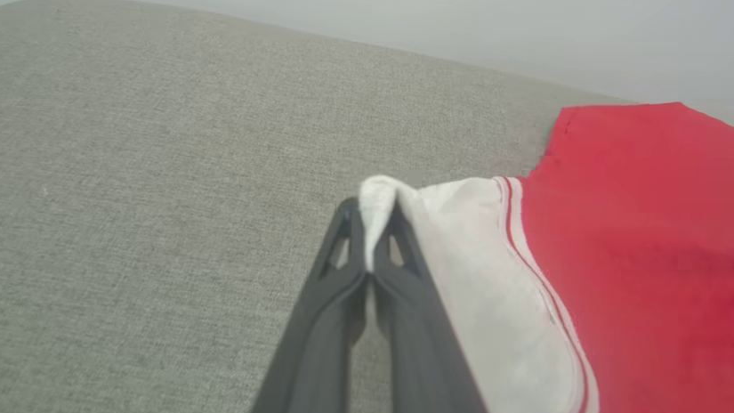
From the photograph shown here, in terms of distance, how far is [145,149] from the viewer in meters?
0.255

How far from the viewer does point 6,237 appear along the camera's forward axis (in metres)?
0.205

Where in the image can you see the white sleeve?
(375,196)

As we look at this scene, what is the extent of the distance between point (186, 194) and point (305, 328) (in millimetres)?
188

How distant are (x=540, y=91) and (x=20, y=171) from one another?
394 mm

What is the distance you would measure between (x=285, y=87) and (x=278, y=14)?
1.008 feet

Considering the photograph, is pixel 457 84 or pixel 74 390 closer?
pixel 74 390

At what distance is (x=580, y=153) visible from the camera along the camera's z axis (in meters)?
0.300

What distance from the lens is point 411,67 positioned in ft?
1.309

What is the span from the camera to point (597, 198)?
26.9cm

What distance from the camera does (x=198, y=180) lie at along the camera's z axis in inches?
9.58

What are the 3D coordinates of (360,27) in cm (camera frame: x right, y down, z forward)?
(-0.9, -24.3, 57.5)

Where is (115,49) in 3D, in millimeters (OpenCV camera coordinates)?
(-194, -121, 336)

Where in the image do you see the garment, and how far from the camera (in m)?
(713,297), 0.227 m

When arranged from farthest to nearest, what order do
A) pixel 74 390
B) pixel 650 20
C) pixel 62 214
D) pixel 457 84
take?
1. pixel 650 20
2. pixel 457 84
3. pixel 62 214
4. pixel 74 390

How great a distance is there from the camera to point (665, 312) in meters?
0.217

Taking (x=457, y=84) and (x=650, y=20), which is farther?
(x=650, y=20)

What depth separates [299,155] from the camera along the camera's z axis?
0.270 meters

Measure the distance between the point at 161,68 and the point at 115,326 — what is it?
0.209m
